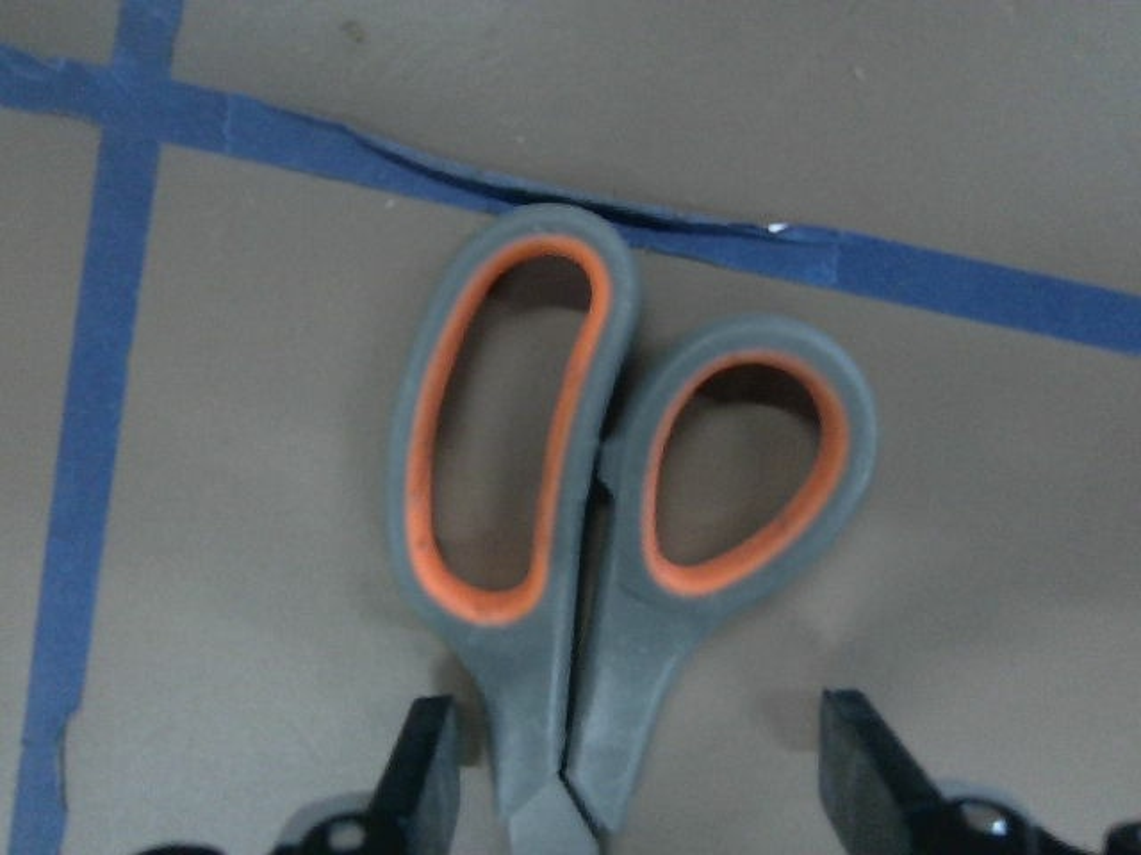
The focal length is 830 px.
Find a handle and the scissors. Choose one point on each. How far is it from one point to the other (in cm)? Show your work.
Handle: at (512, 633), depth ~ 14.0 cm
Scissors: at (564, 757), depth ~ 14.7 cm
Offset in the image plane ~ 2.5 cm
Depth offset = 14.7 - 14.0 = 0.7 cm
Distance = sqrt(offset in the image plane**2 + depth offset**2) = sqrt(2.5**2 + 0.7**2) = 2.6 cm
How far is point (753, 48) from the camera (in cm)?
13.5
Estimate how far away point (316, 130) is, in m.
0.136
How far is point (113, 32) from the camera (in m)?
0.133
